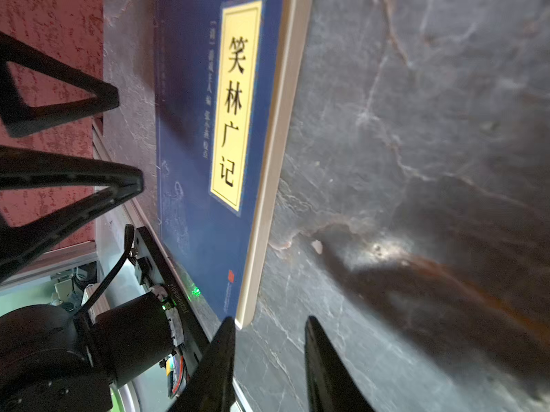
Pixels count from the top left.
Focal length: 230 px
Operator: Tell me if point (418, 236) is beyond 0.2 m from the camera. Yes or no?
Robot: no
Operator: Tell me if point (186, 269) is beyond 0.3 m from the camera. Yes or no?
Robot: no
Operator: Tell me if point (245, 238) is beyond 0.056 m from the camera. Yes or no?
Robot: yes
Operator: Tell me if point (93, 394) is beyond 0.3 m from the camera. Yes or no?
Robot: no
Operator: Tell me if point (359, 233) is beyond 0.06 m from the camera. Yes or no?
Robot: yes
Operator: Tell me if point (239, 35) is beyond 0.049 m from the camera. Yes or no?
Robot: yes
